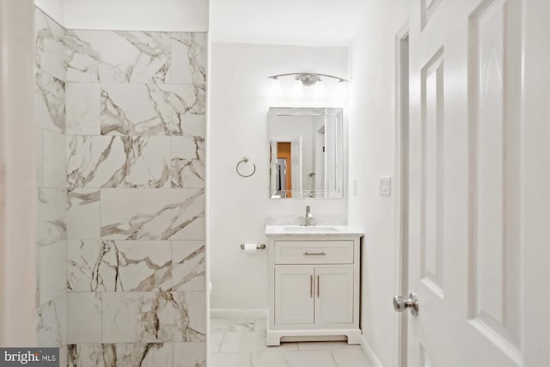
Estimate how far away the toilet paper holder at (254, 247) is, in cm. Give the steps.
Endpoints: (240, 247), (266, 246)
True size ~ 24.0 cm
Apparent size = sqrt((266 - 240)**2 + (247 - 246)**2) = 26 px
Focal length ~ 340 px
Depth = focal length * true size / apparent size = 340 * 24.0 / 26 = 313.8 cm
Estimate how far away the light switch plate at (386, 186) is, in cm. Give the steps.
Endpoints: (385, 176), (385, 196)
True size ~ 11.7 cm
Apparent size = 196 - 176 = 20 px
Depth = focal length * true size / apparent size = 340 * 11.7 / 20 = 198.9 cm
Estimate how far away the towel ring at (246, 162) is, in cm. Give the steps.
Endpoints: (235, 167), (256, 167)
True size ~ 19.5 cm
Apparent size = 256 - 235 = 21 px
Depth = focal length * true size / apparent size = 340 * 19.5 / 21 = 315.7 cm
